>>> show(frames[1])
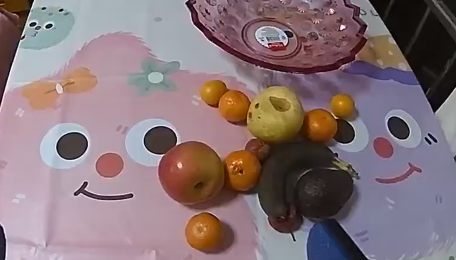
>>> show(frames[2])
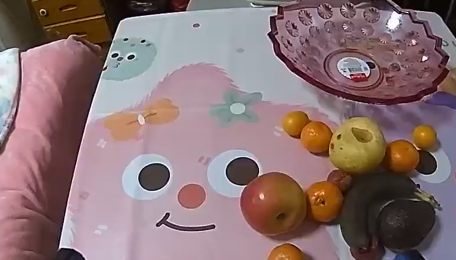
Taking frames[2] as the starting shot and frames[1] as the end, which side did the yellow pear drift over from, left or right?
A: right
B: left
A
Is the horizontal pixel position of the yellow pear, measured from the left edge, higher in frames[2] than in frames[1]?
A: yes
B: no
A
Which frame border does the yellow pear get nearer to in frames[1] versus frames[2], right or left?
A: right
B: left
B
